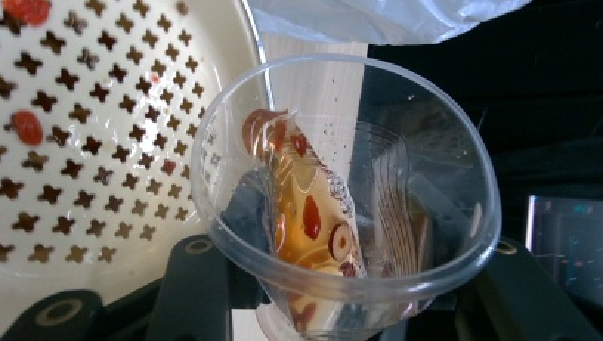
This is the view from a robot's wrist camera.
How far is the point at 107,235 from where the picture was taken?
12.9 cm or so.

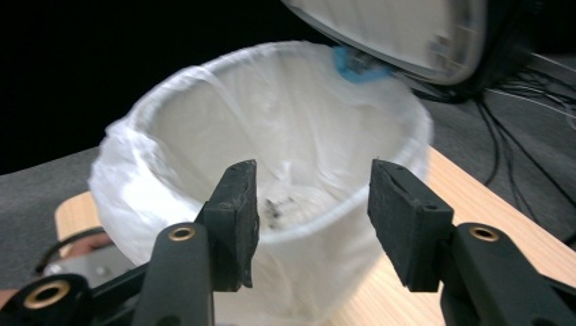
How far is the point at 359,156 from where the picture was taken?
30.7 cm or so.

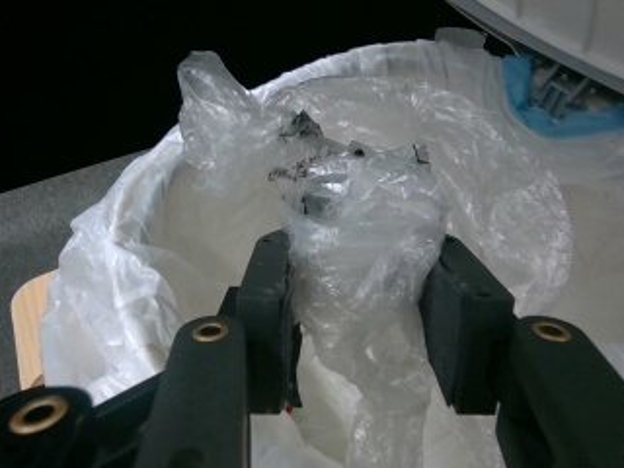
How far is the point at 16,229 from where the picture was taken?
124.3 cm or so.

